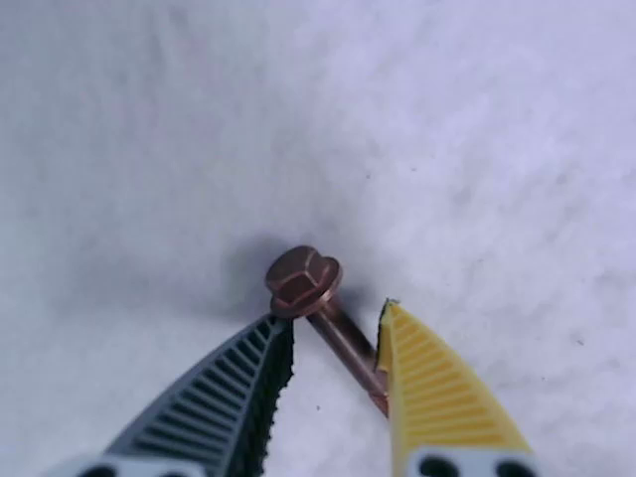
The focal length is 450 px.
What's the range from the camera to the copper bolt at (303, 278)? 11.2 centimetres
If you measured straight from the surface at (47, 106) to the copper bolt at (303, 278) with a ruler, what would you get? 7.2 centimetres
From the camera, how far is the surface at (500, 390)? 15.3 centimetres
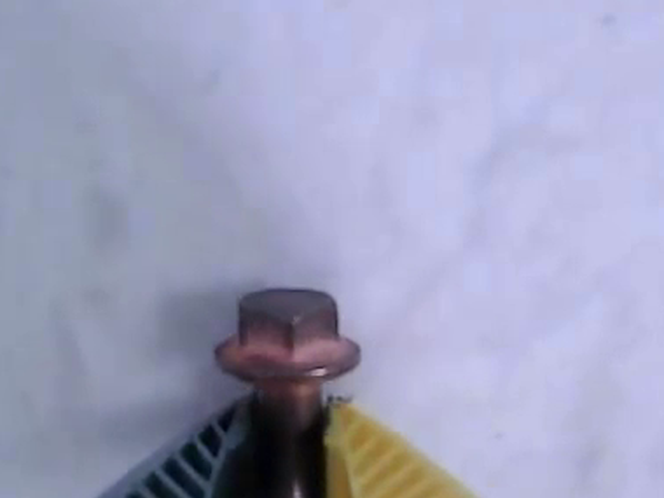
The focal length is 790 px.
What's the range from the camera to the surface at (2, 486)? 11.8 centimetres
If you measured straight from the surface at (81, 346) to the copper bolt at (290, 334) with a ruler, what would you get? 3.4 centimetres
From the camera, how far is the surface at (551, 367)? 13.0 centimetres
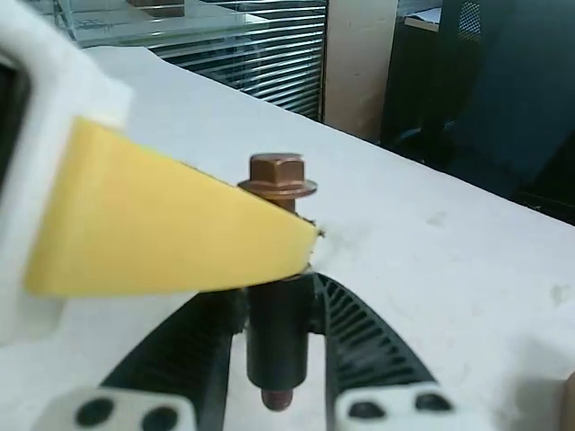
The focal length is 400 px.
What's the range from the camera to the black sleeve at (279, 332)? 12.1 centimetres
If you measured straight from the surface at (179, 224) to the black sleeve at (279, 332) with a ruler, what would you get? 5.8 centimetres
From the camera, how far is the surface at (209, 373)? 8.7 centimetres
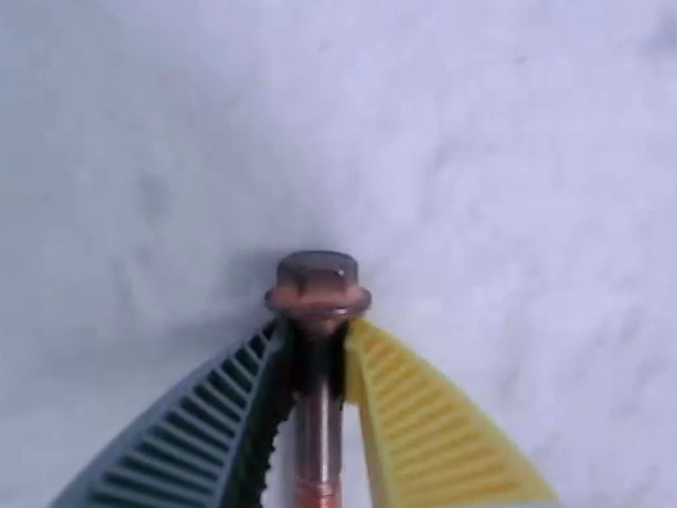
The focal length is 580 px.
What's the range from the camera to the held bolt at (317, 287)? 11.3 centimetres
If you measured straight from the held bolt at (317, 287) to the surface at (437, 210) with a ruler, what would you get? 3.5 centimetres
From the camera, how far is the surface at (614, 78)? 13.2 centimetres
